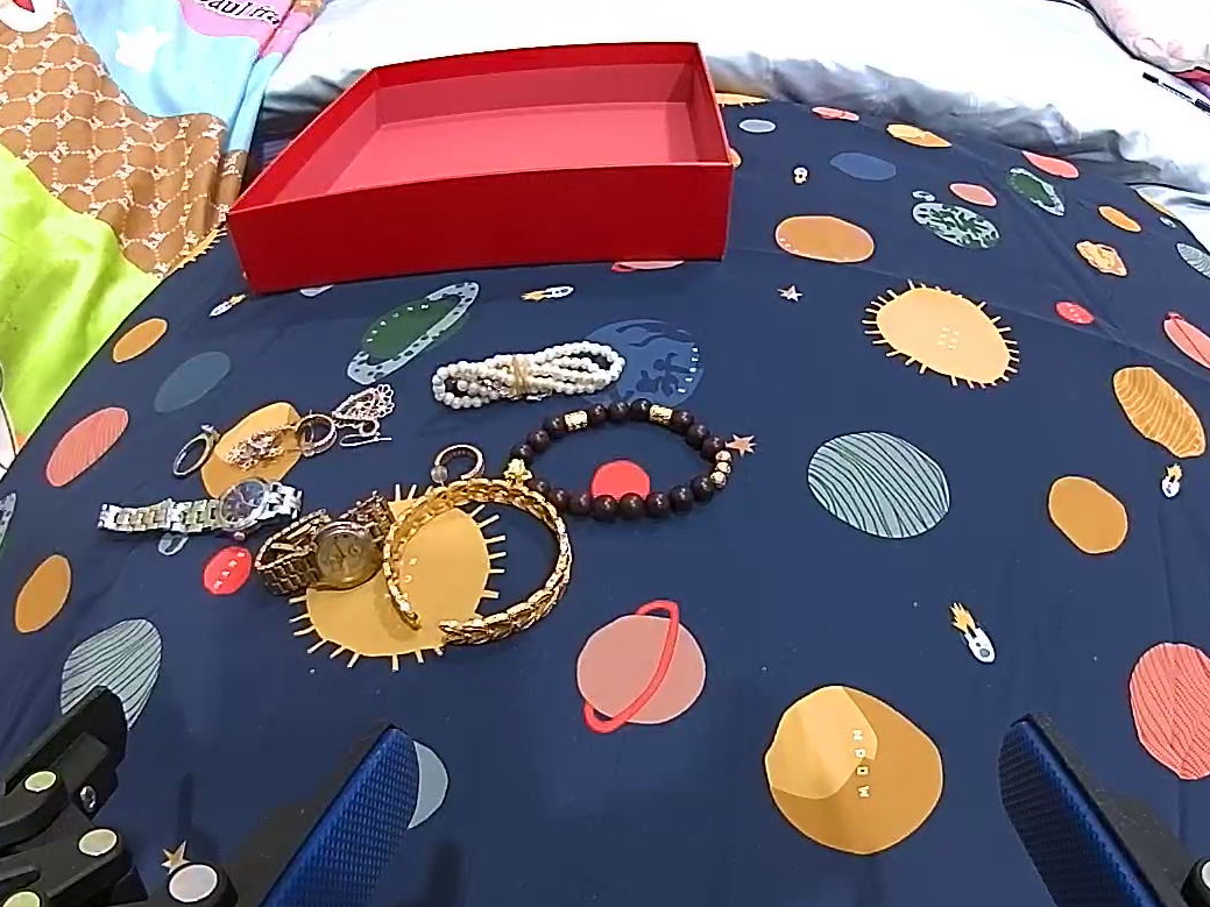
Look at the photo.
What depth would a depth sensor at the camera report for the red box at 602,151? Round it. Somewhere near 39 centimetres.
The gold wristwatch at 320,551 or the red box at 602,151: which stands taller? The red box is taller.
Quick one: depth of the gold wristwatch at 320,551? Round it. 19 centimetres or so.
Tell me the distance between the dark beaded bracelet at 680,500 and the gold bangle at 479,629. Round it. They're about 7 centimetres apart.
